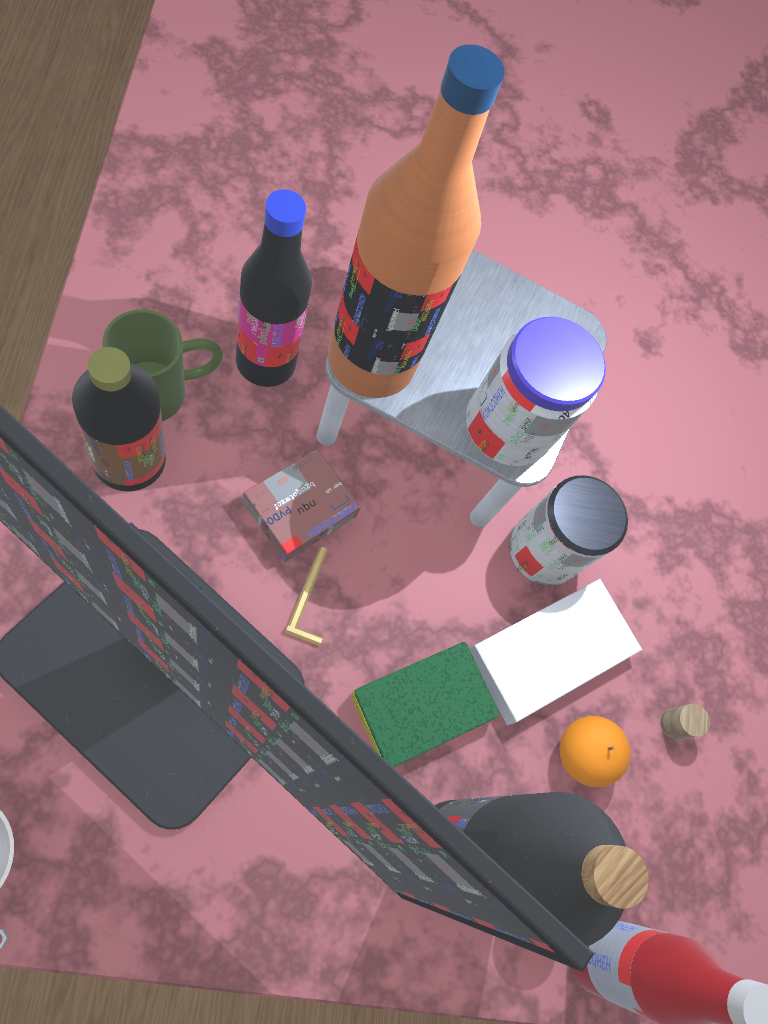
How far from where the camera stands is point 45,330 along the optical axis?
1.544 metres

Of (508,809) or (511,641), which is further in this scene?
(511,641)

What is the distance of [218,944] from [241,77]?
881 millimetres

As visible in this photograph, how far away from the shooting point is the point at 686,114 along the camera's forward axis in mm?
1080

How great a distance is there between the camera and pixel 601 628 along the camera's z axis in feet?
2.599

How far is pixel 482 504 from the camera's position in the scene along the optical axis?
2.614ft

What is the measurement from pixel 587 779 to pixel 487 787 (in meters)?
0.087

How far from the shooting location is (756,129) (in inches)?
43.14

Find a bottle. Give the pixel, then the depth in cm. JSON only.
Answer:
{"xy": [669, 979], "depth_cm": 57.5}

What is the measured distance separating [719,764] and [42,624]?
623mm

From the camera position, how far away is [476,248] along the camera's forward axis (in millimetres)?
946

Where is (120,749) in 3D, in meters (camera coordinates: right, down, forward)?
(-0.214, 0.193, 0.694)

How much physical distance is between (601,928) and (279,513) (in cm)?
42.9

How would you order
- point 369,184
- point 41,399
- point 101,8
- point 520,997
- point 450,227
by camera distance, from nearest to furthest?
1. point 450,227
2. point 520,997
3. point 41,399
4. point 369,184
5. point 101,8

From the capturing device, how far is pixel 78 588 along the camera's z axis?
23.41 inches

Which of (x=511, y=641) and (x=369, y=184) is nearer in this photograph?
(x=511, y=641)

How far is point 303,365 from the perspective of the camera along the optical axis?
85.5cm

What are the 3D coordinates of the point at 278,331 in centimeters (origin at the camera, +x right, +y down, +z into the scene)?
(-9.2, -15.8, 74.5)

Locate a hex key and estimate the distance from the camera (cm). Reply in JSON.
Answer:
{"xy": [304, 599], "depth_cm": 76.8}
